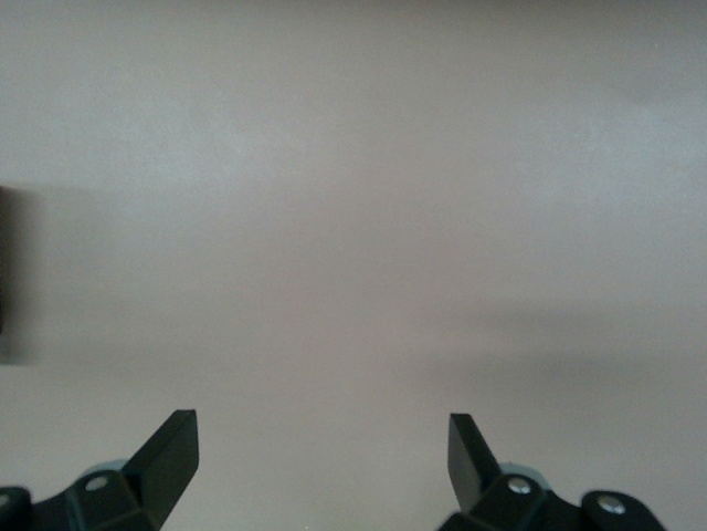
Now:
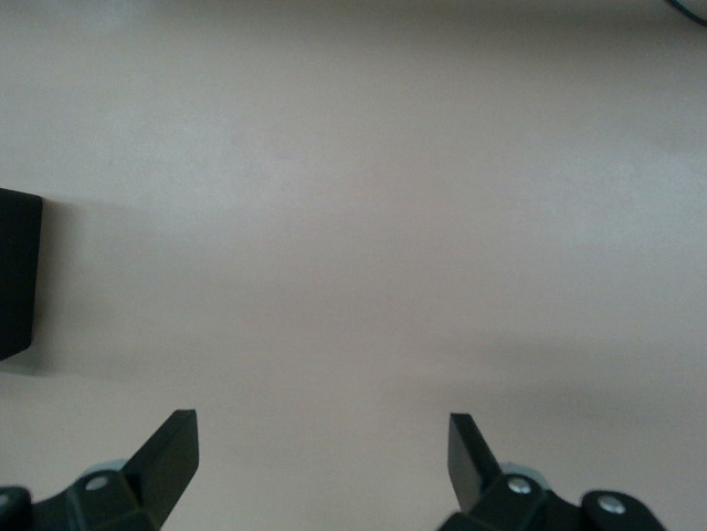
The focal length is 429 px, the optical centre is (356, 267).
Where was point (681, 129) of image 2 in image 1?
[651, 79]
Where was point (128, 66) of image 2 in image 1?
[75, 41]
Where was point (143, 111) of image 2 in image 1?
[95, 88]
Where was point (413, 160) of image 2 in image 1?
[378, 125]
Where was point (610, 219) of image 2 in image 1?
[581, 176]
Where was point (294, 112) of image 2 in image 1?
[252, 81]
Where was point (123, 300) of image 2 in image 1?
[92, 285]
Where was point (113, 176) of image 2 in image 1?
[71, 158]
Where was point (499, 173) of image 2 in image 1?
[467, 133]
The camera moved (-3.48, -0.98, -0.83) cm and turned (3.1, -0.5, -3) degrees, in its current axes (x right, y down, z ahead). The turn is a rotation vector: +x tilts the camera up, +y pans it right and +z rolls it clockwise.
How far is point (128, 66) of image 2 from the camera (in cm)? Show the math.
Match in image 1: (75, 41)
Lens distortion: small
With the camera's turn undone = (75, 41) rotated by (-3.1, 0.5, 3) degrees = (99, 57)
Parallax in x = 99 - 128 = -29 px
Pixels from centre = 99 - 356 = -257 px
Depth = (focal length * move right - pixels from centre * move ahead) / parallax = (429 * (-3.48) - (-257) * (-0.83)) / (-29) = (-1492.92 - 213.31) / (-29) = -1706.23 / (-29) = 58.8 cm
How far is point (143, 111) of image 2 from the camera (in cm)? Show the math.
Match in image 1: (95, 88)
Lens distortion: small
With the camera's turn undone = (95, 88) rotated by (-3.1, 0.5, 3) degrees = (114, 103)
Parallax in x = 114 - 143 = -29 px
Pixels from centre = 114 - 356 = -242 px
Depth = (focal length * move right - pixels from centre * move ahead) / parallax = (429 * (-3.48) - (-242) * (-0.83)) / (-29) = (-1492.92 - 200.86) / (-29) = -1693.78 / (-29) = 58.4 cm
